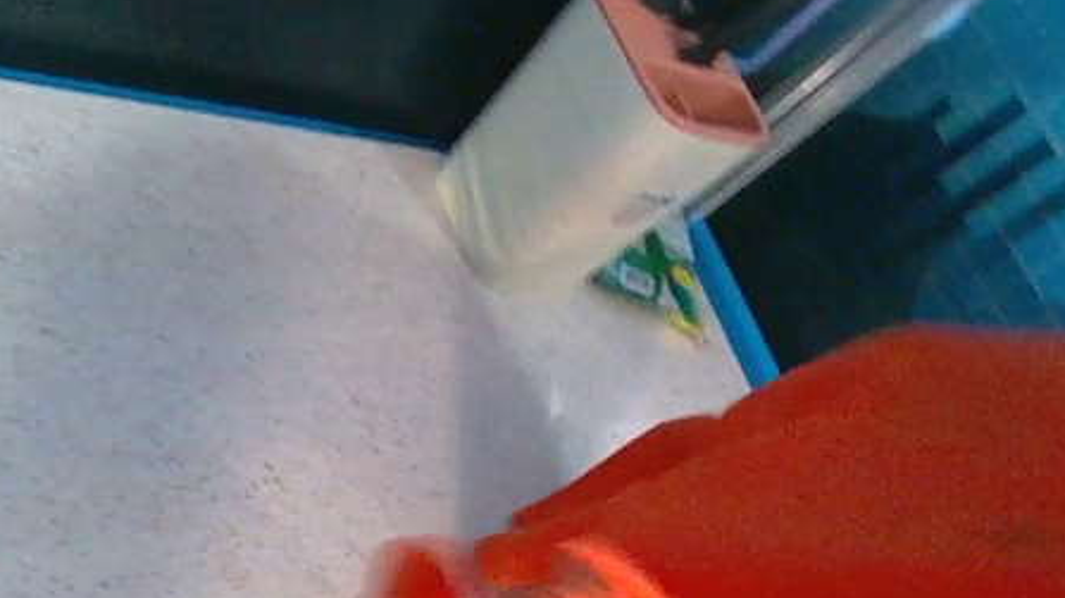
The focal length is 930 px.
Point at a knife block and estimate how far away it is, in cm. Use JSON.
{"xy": [603, 134], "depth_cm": 59.3}
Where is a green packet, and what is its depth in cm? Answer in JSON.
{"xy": [651, 272], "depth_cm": 80.3}
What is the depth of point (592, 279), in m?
0.79
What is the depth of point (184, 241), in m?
0.55
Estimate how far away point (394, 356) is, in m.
0.61
